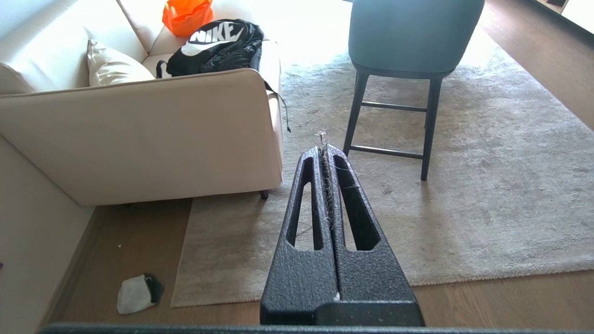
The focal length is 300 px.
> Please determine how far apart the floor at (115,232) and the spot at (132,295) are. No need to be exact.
0.4 metres
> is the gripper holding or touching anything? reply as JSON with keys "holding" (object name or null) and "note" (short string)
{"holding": null, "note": "no object held, just some thin hair-like strands caught on the fingers"}
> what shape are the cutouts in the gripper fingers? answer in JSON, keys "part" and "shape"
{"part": "gripper finger cutouts", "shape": "elongated, tapering towards the fingertips"}
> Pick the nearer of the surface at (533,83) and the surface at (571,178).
the surface at (571,178)
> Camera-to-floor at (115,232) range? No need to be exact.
1.3 metres
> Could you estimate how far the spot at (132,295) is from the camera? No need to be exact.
1.1 metres
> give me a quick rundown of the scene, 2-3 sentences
Living room seen from above, with a cream sofa on the left holding a cushion, a black Nike bag and something bright orange. A dark chair with thin legs stands on a grey rug over a wood floor. A small grey and black item lies on the floor at the lower left, and the black gripper fingers point into the room.
